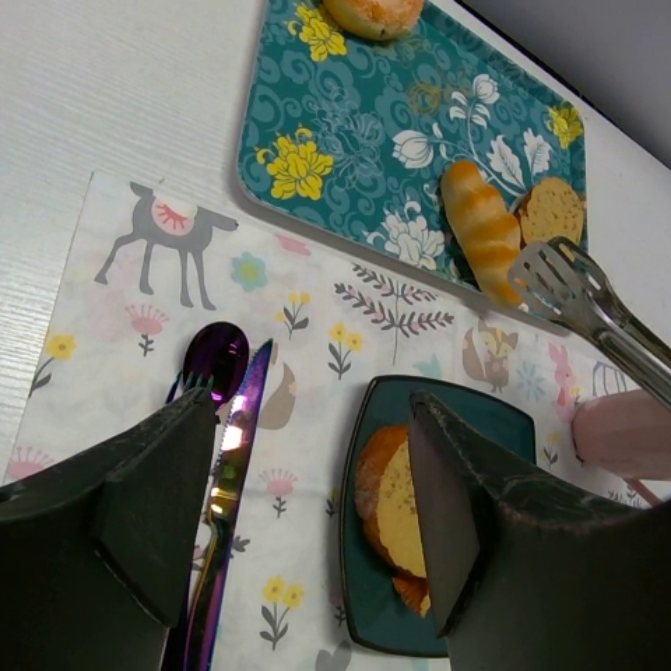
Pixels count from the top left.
Input: How much do the fingers need to go left or right to get in line with the croissant located at column 484, row 227 (cm)? Roughly is fine.
Output: Right by 13cm.
Input: Under 10cm from my fingertips to the cutlery located at column 238, row 434?
Output: Nope.
Input: What's the remaining forward stroke to the tray located at column 357, row 125 (cm)? Roughly is fine.
Output: 33cm.
Input: Distance, please: fingertips to the dark teal square plate located at column 382, row 621. I need it in cm. Roughly is fine.
Output: 25cm.
